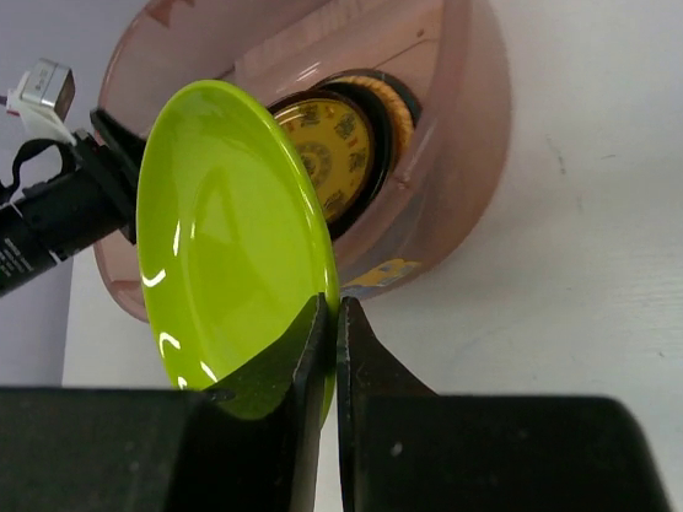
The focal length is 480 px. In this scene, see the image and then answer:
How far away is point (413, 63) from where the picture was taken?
1.508ft

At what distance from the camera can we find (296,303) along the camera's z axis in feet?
0.601

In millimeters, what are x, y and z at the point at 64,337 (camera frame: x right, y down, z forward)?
(-491, 144, 860)

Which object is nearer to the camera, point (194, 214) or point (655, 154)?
point (194, 214)

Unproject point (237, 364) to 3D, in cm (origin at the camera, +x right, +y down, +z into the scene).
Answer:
(-4.5, 4.7, 21.2)

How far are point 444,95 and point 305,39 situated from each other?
1.243 feet

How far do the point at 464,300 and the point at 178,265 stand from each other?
0.770 feet

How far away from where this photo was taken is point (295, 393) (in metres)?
0.078

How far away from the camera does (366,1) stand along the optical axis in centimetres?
52.4

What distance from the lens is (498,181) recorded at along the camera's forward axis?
386 mm

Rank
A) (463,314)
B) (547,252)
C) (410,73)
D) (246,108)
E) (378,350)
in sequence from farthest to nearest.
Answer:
(410,73)
(463,314)
(547,252)
(246,108)
(378,350)

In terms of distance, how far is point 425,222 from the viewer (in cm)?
33.8

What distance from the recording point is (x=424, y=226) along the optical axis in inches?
13.33

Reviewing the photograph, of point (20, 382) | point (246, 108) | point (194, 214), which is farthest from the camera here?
point (20, 382)

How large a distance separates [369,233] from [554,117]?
200 mm

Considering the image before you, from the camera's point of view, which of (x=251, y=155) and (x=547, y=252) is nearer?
(x=251, y=155)

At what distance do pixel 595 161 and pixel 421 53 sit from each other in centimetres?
19.9

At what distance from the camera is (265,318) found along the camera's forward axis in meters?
0.199

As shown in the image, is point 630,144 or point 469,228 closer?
point 630,144

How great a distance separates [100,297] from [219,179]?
669 mm

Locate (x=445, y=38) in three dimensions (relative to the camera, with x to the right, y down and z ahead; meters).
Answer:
(0.055, -0.116, 0.254)

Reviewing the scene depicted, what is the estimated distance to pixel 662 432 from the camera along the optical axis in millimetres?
289

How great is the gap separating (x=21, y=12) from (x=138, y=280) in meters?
0.358
